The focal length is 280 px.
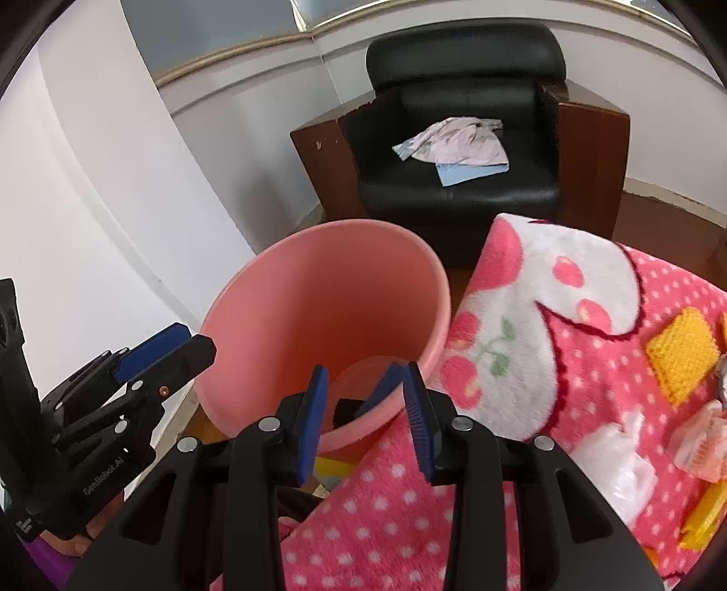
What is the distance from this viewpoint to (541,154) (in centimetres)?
59.5

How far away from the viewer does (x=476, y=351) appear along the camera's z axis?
174 millimetres

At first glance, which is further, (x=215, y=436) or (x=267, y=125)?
(x=267, y=125)

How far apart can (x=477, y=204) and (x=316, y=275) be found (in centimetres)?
46.8

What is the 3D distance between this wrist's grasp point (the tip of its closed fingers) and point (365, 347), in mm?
243

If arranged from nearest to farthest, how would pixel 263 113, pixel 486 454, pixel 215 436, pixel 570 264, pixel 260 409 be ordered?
pixel 486 454, pixel 570 264, pixel 260 409, pixel 215 436, pixel 263 113

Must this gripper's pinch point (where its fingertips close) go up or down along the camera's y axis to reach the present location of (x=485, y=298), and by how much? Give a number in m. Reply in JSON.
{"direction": "up", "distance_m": 0.037}

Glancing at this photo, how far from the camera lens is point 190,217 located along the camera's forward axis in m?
0.649

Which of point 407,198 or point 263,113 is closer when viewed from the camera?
point 407,198

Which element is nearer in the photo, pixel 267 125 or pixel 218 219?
pixel 218 219

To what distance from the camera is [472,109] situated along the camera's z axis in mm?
798

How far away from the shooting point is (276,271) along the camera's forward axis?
301 mm

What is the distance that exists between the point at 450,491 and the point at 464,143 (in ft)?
2.608

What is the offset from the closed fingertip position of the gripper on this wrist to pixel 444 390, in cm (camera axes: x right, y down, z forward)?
(4.8, 1.9, 3.3)

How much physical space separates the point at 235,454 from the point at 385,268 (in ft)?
0.747

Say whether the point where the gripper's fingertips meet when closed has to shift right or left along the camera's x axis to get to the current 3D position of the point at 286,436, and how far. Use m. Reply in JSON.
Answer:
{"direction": "left", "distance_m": 0.025}

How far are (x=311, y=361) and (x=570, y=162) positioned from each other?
659mm

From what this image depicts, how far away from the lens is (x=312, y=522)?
12.9 cm

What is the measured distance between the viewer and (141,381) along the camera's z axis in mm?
96

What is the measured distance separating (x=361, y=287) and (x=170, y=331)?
20.3cm

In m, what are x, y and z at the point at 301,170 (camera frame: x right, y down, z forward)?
(-0.308, -0.623, 1.230)

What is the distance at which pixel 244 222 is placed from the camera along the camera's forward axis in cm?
105.5

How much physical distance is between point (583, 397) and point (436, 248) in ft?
2.306

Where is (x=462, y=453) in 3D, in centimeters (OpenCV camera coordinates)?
(2.8, 4.4, 6.8)

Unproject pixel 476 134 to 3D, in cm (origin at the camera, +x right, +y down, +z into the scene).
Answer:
(33.3, -49.0, 68.0)

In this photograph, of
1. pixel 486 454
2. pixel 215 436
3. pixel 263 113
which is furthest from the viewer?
pixel 263 113

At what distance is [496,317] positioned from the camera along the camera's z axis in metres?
0.187
